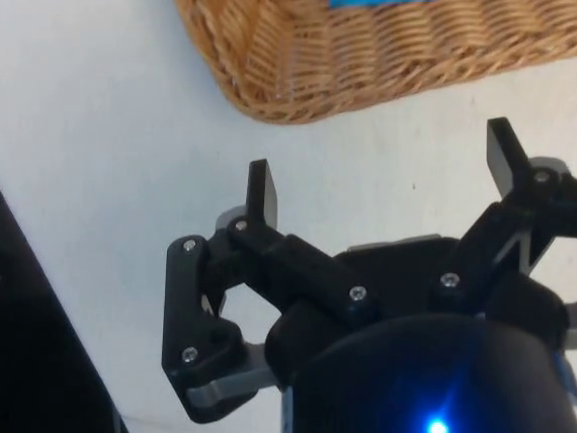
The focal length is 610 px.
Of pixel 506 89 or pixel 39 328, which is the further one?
pixel 39 328

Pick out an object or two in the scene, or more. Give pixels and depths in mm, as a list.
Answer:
- wicker basket (301, 73): 334 mm

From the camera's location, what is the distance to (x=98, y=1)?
1.182ft

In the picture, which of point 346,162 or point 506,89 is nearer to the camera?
point 506,89

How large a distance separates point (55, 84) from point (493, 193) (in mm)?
295

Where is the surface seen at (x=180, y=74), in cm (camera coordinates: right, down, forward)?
(-6.6, -8.7, 38.3)

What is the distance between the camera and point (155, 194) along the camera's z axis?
44.0cm

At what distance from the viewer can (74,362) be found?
1.515 m

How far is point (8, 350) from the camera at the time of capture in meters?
1.568

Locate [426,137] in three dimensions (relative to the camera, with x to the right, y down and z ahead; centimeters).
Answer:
(8.9, -5.1, 39.8)

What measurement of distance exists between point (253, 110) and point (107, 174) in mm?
154

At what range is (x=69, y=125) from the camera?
0.411 meters

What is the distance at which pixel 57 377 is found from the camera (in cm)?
150.7

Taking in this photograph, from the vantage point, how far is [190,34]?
30.1 centimetres

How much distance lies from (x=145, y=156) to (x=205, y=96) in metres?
0.065

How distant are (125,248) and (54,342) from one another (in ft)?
3.969

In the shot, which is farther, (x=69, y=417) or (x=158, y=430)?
(x=69, y=417)

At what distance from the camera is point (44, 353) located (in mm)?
1546
